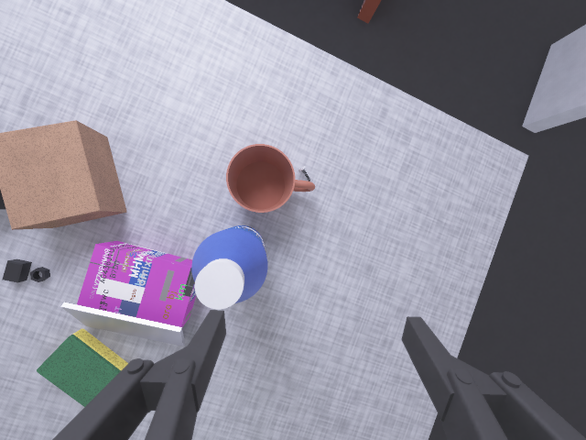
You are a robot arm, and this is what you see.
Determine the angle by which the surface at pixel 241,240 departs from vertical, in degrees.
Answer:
Approximately 26°.
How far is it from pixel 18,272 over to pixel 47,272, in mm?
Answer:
Approximately 26 millimetres.
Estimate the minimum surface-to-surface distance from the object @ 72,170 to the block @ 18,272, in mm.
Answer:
Approximately 51 millimetres.
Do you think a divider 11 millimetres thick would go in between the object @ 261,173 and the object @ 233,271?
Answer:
Yes.
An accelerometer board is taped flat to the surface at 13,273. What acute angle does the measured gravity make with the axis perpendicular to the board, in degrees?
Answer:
Approximately 1°.
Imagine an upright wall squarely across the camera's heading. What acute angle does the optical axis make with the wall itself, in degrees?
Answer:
Approximately 8°.
